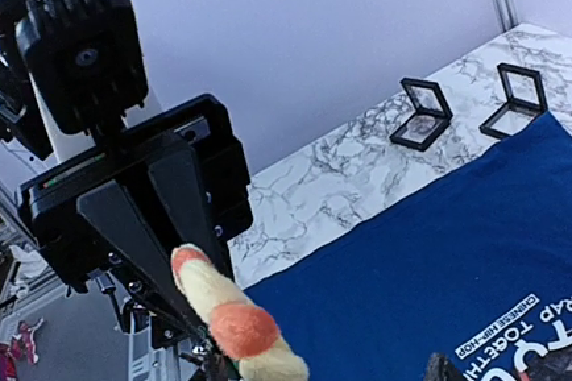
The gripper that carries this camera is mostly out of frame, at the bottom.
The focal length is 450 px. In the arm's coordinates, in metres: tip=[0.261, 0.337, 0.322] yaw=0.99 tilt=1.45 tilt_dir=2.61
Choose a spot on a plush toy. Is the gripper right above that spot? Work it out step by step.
Plush toy: at (245, 331)
Going straight down, the gripper lands at: (323, 376)
Gap right in the picture ≈ -0.011 m
Gap up in the picture ≈ 0.006 m
Picture right, in the arm's axes = (cos(yaw), sin(yaw)) = (cos(0.99), sin(0.99)) = (0.549, 0.836)
Picture up, in the arm's axes = (-sin(yaw), cos(yaw)) = (-0.836, 0.549)
Move = gap right × picture right + gap up × picture up = -0.011 × (0.549, 0.836) + 0.006 × (-0.836, 0.549) = (-0.011, -0.006) m
Target = tip + move = (0.261, 0.337) + (-0.011, -0.006) = (0.250, 0.331) m
Distance to move = √((-0.011)² + (-0.006)²) = 0.013 m
Lined up (within 0.02 m)? 0.013 < 0.02, so yes
